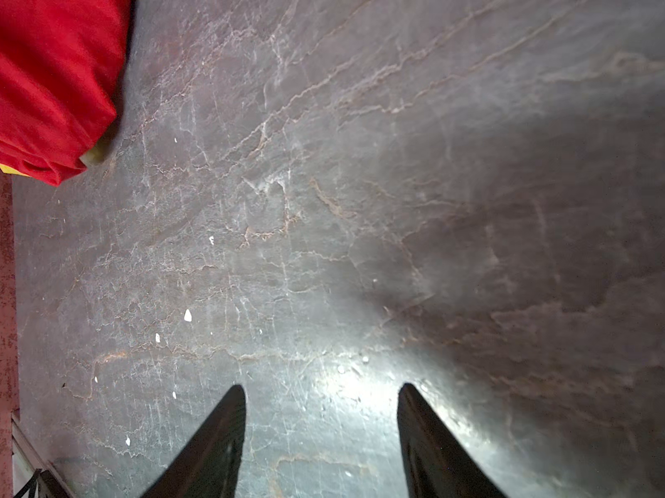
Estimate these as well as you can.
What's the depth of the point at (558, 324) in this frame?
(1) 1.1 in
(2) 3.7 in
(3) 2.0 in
(2)
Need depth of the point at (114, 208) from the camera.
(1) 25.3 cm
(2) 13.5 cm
(1)
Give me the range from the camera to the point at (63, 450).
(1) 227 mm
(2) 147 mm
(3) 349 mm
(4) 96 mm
(3)
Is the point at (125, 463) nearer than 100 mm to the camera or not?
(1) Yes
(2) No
(2)
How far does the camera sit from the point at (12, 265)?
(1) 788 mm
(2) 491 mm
(2)
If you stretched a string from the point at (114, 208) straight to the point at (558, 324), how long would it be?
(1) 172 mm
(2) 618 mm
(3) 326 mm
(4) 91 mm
(3)
